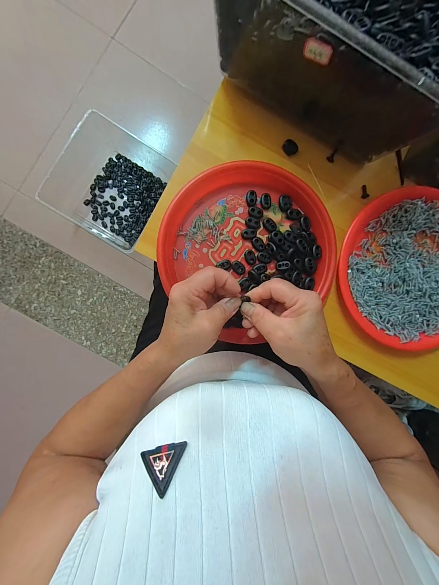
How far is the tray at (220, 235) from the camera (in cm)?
32.3
